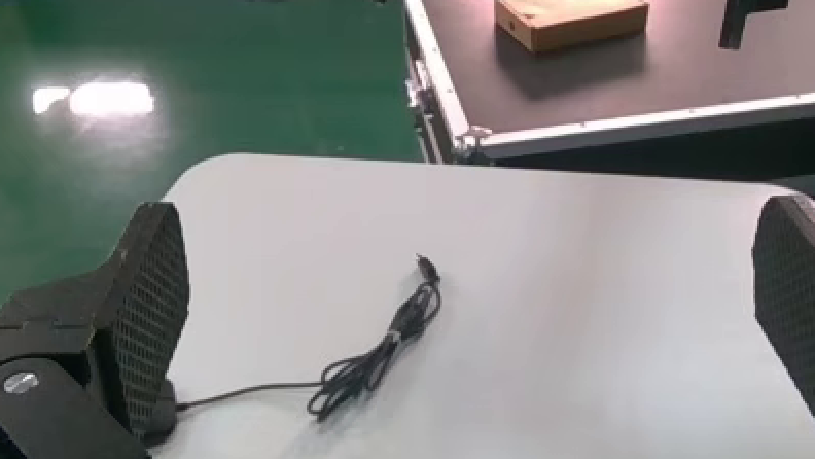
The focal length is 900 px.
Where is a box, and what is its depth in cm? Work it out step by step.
Pixel: (552, 17)
Edges: (500, 28), (643, 0)
Span in the image = sqrt((643 - 500)^2 + (28 - 0)^2) = 146 px
True span ≈ 27.0 cm
Depth = focal length * true span / span in the image = 900 * 27.0 / 146 = 166.4 cm
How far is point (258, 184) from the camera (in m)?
0.83
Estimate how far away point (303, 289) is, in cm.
70.5
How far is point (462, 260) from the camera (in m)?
0.74
